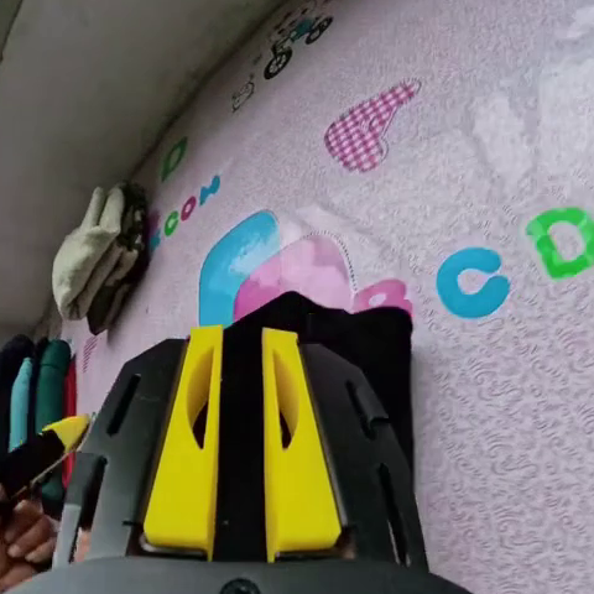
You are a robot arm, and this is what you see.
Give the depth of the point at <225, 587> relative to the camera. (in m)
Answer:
About 0.04m from the camera.
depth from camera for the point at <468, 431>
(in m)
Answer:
0.17m or so.
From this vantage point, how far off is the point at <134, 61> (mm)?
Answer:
About 544mm from the camera.
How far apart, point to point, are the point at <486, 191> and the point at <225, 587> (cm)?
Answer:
They're about 24cm apart.
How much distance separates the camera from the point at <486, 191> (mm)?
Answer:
203mm from the camera.
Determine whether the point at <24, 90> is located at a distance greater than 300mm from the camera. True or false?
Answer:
True
